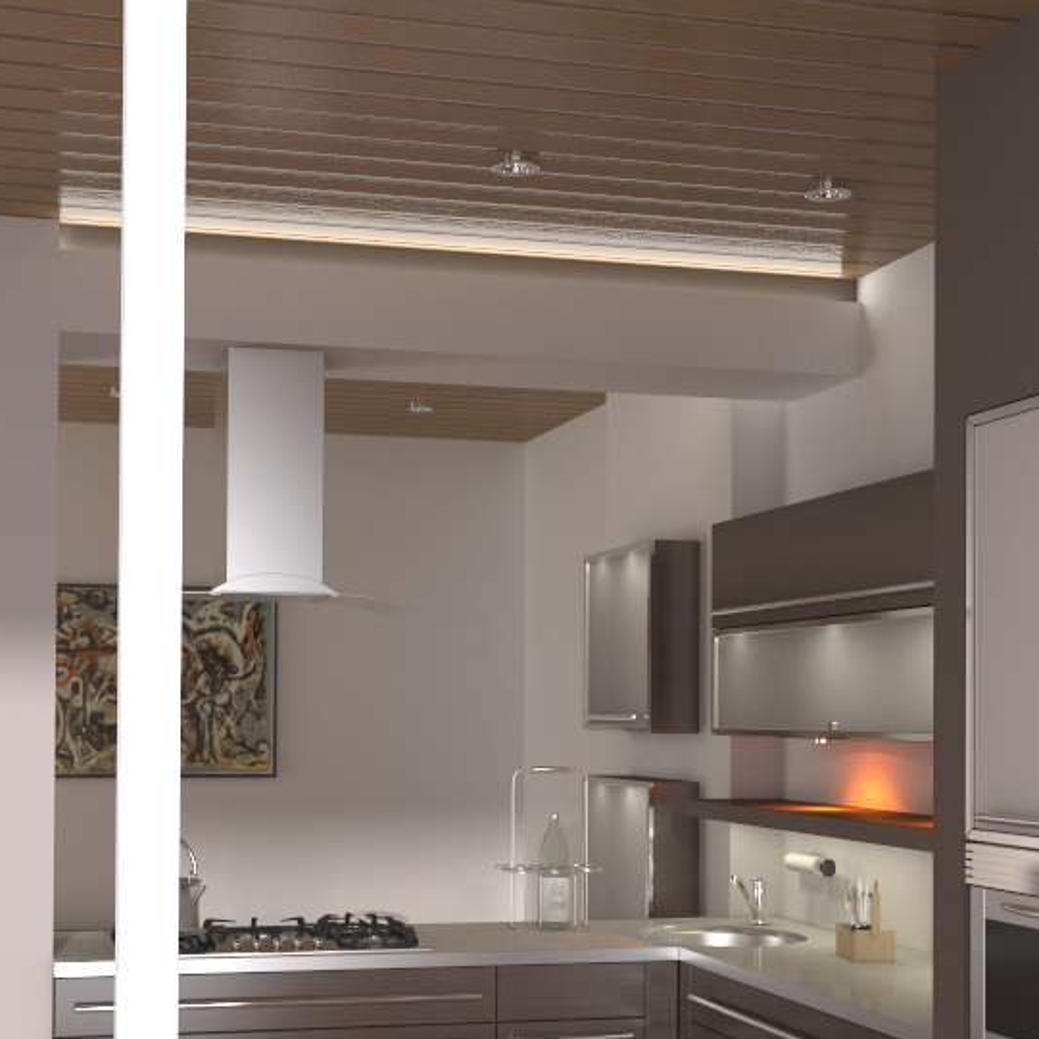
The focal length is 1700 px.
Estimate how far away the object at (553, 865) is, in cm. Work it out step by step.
Endpoints: (555, 813), (555, 930)
True size ≈ 32.5 cm
Size in the image = 930 - 813 = 117 px
Depth = focal length * true size / size in the image = 1700 * 32.5 / 117 = 472.2 cm
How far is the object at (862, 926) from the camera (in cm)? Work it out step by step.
Endpoints: (864, 880), (864, 961)
True size ≈ 20.1 cm
Size in the image = 961 - 880 = 81 px
Depth = focal length * true size / size in the image = 1700 * 20.1 / 81 = 421.9 cm
